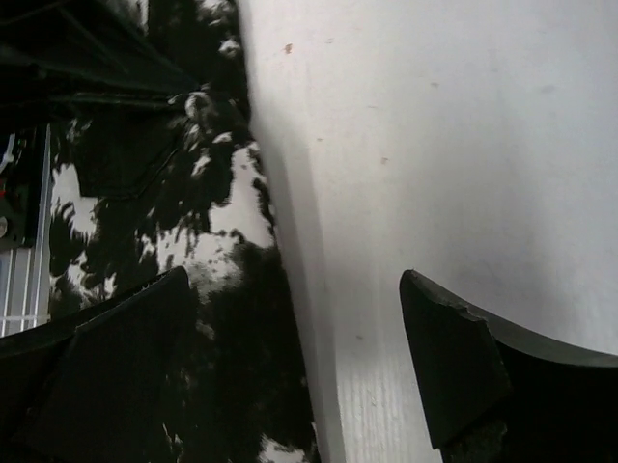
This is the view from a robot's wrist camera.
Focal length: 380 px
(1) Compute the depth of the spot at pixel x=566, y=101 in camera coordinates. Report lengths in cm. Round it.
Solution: It's 17 cm away.
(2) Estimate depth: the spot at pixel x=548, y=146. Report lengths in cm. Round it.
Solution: The spot at pixel x=548, y=146 sits about 17 cm away.
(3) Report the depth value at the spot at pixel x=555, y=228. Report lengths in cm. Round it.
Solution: I'd estimate 16 cm.
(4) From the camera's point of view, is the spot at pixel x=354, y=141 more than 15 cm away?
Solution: yes
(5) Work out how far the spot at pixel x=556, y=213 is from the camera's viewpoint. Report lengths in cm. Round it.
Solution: It's 16 cm away.
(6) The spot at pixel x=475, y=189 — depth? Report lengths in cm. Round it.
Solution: It's 18 cm away.
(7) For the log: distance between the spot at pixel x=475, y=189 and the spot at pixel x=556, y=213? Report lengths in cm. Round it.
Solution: approx 4 cm
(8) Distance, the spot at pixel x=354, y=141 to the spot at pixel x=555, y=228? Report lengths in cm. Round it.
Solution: Looks like 11 cm.
